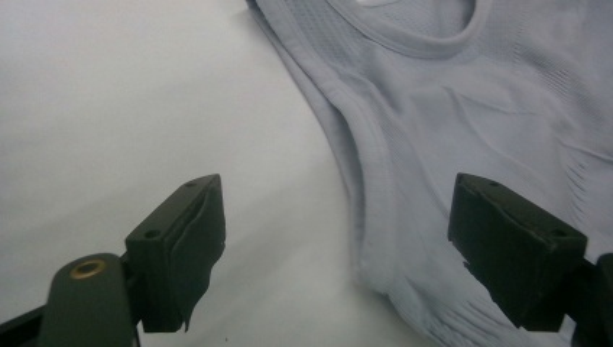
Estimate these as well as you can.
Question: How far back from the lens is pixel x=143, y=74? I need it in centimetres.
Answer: approximately 16.5 cm

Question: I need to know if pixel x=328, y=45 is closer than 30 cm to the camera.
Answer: yes

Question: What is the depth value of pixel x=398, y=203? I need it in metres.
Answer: approximately 0.129 m

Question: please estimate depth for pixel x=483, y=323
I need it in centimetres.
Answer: approximately 11.2 cm

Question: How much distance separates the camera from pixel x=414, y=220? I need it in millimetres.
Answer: approximately 128 mm

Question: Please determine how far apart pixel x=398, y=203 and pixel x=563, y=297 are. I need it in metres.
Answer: approximately 0.068 m

